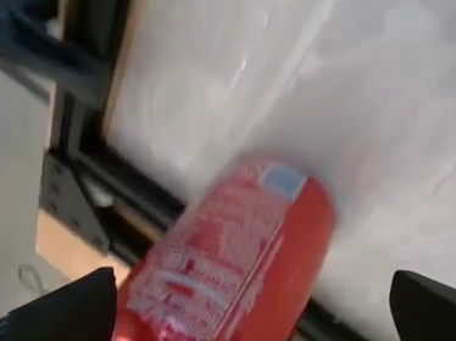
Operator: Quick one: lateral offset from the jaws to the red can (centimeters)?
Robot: left 0.8 cm
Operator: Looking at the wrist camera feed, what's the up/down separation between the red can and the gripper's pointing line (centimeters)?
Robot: down 1.2 cm
